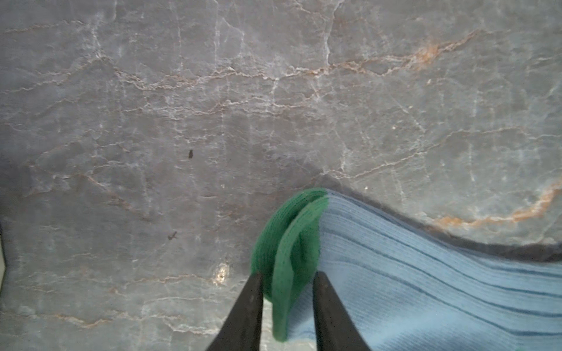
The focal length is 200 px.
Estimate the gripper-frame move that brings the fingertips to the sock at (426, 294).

right 8.7 centimeters; down 2.9 centimeters; forward 1.4 centimeters

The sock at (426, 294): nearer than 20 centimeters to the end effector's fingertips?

yep

